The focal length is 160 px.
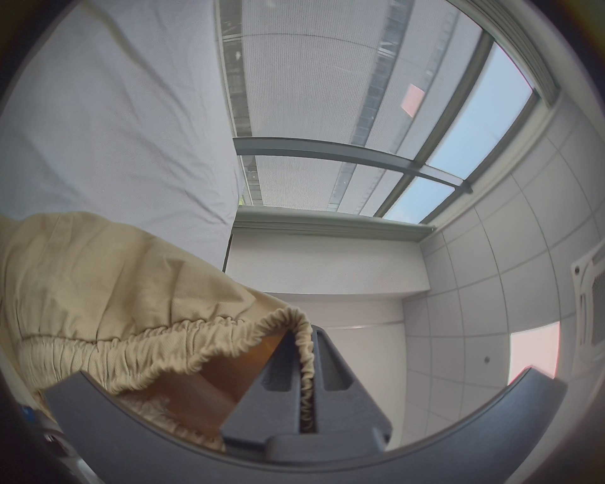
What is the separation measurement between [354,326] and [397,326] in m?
0.850

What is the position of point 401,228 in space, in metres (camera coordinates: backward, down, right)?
(-1.983, -0.179, 1.348)

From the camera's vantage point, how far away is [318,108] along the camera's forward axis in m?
0.971

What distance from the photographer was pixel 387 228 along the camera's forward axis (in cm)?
199.1

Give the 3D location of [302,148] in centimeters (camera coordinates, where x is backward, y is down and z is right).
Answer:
(-117.6, -72.9, 1.1)

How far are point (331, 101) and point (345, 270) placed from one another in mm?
1761

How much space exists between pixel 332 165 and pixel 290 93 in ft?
2.205

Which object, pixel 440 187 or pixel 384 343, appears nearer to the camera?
pixel 440 187

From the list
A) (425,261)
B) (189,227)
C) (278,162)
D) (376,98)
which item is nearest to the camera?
(189,227)

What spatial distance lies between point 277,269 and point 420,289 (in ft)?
6.791

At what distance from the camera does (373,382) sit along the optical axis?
2.026 meters

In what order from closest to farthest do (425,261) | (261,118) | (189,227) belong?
1. (189,227)
2. (261,118)
3. (425,261)

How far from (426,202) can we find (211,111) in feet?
7.853

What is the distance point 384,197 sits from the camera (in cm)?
173.0

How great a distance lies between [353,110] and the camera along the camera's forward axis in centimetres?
96.0

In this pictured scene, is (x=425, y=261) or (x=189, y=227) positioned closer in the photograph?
(x=189, y=227)

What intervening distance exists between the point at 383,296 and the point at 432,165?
1.828 meters

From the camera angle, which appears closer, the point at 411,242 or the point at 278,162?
the point at 278,162

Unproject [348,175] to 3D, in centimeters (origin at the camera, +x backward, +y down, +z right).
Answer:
(-144.5, -62.2, 44.3)

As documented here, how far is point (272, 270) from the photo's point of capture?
6.244 feet

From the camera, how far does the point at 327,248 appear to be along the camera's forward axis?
2099mm

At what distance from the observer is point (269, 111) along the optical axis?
98.6cm

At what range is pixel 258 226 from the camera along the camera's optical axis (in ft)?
6.286
